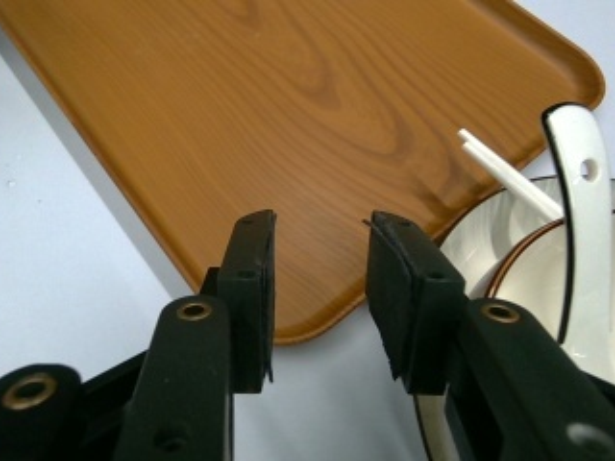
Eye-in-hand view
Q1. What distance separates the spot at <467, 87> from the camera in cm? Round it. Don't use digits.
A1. Twenty-five centimetres.

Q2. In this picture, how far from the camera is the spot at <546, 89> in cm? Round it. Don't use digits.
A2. Twenty-five centimetres.

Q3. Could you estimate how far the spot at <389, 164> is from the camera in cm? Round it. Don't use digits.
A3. Twenty-one centimetres.

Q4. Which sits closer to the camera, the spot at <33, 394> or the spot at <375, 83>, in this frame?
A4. The spot at <33, 394>.

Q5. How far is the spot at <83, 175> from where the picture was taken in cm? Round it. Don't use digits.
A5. Nineteen centimetres.

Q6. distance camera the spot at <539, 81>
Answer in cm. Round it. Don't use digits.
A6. Twenty-six centimetres.

